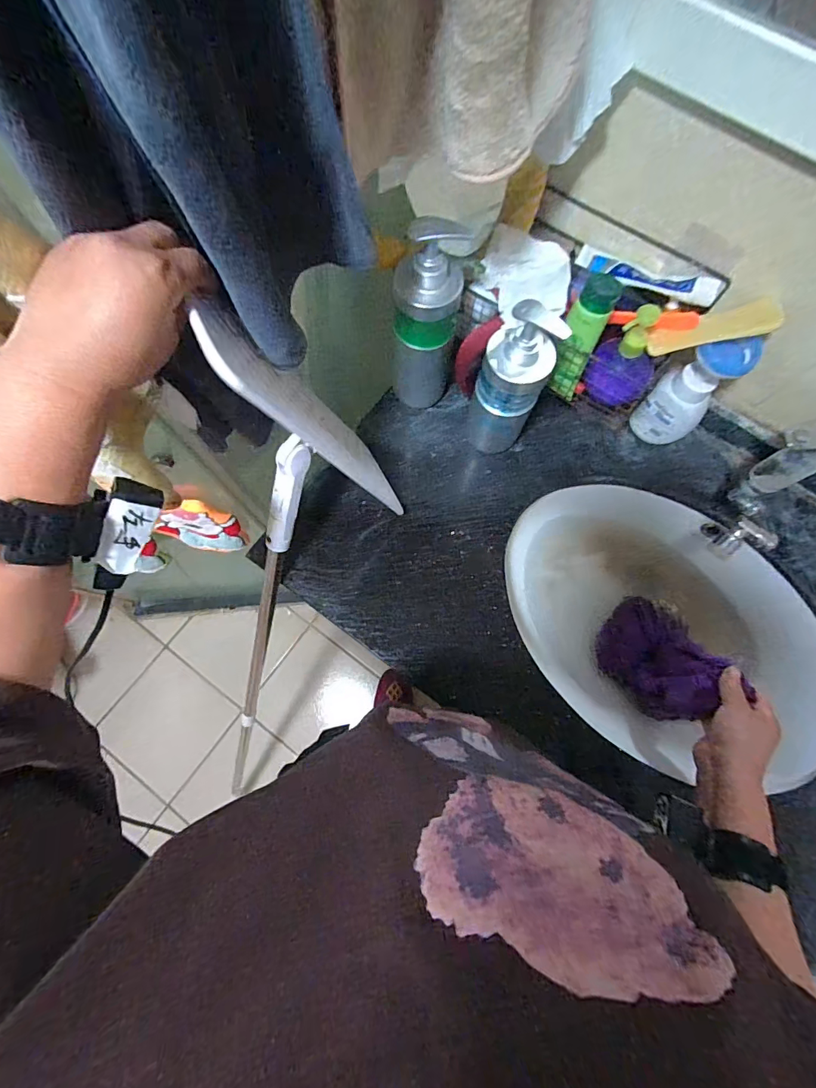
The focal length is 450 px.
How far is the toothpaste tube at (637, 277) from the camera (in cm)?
52.8
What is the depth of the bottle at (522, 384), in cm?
54.2
